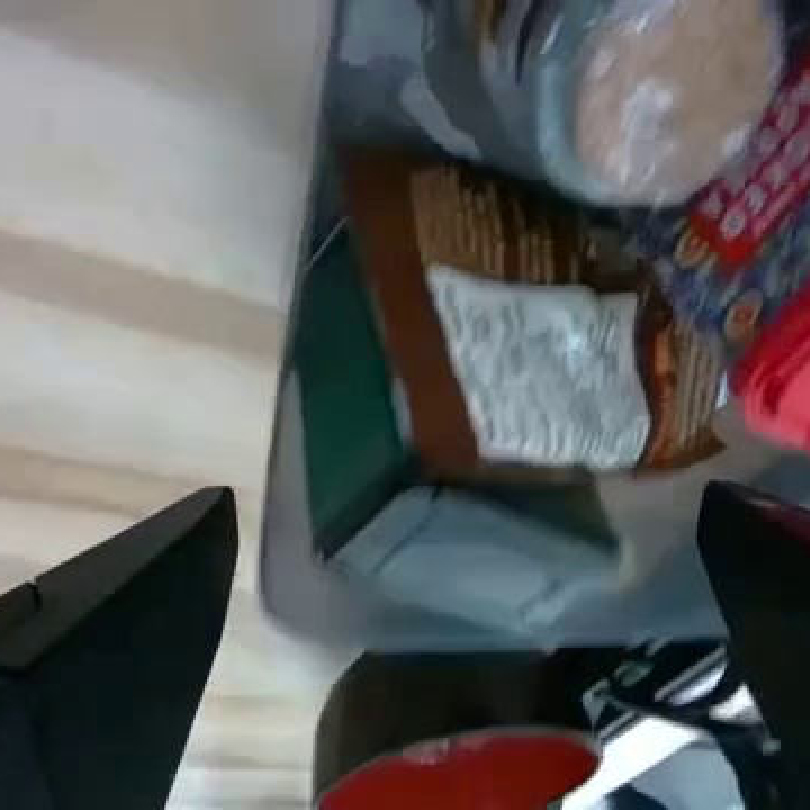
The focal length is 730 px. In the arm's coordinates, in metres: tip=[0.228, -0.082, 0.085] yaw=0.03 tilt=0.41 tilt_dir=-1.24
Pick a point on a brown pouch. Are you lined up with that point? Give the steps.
Brown pouch: pixel (559, 374)
Where the gripper would land: (455, 399)
Error right in the picture ≈ 0.026 m
Error up in the picture ≈ -0.012 m, after correcting for the viewing angle (in raw pixels, the point is above the landing spot)
Picture right, in the arm's axes = (cos(yaw), sin(yaw)) = (cos(0.03), sin(0.03)) = (1.000, 0.030)
Picture up, in the arm's axes = (-sin(yaw), cos(yaw)) = (-0.030, 1.000)
Move = error right × picture right + error up × picture up = 0.026 × (1.000, 0.030) + (-0.012) × (-0.030, 1.000) = (0.026, -0.011) m
Goal = tip + move = (0.228, -0.082) + (0.026, -0.011) = (0.254, -0.093) m
Length of the move = √(0.026² + (-0.011)²) = 0.028 m
Lined up (within 0.02 m)? 0.028 ≥ 0.02, so no
